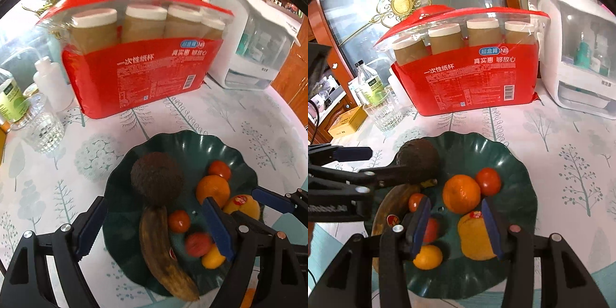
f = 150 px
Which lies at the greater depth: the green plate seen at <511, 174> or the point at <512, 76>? the point at <512, 76>
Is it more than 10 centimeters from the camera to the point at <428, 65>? yes
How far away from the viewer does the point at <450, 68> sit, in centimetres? 22.3 centimeters
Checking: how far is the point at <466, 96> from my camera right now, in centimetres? 28.2 centimeters
